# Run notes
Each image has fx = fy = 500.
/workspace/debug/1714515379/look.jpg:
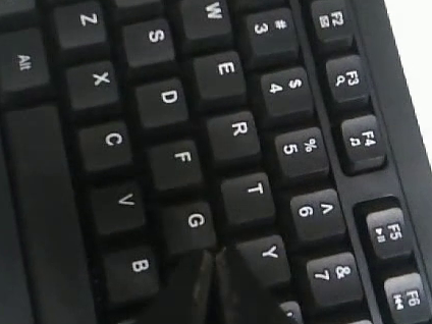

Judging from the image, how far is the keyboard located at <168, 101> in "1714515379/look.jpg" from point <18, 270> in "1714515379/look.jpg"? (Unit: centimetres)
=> 7
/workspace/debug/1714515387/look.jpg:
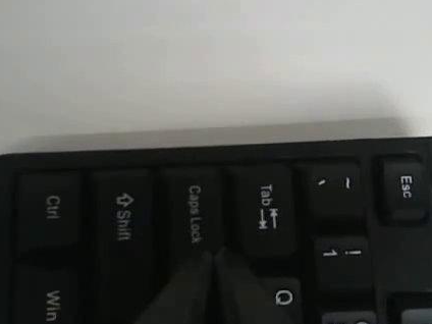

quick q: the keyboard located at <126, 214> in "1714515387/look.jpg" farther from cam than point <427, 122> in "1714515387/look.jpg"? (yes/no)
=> No
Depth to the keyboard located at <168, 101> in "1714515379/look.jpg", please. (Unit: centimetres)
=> 15
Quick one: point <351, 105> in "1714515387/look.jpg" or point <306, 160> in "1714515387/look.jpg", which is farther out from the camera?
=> point <351, 105> in "1714515387/look.jpg"
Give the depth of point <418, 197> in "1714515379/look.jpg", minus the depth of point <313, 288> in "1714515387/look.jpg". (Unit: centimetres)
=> 2
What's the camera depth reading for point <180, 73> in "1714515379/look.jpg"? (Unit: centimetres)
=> 15
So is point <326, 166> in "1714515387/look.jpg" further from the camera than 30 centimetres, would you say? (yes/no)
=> No
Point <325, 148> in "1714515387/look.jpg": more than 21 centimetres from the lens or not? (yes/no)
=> No
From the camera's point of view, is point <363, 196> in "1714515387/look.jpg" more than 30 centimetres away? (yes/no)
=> No
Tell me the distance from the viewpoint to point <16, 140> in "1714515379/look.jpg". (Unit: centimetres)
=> 15
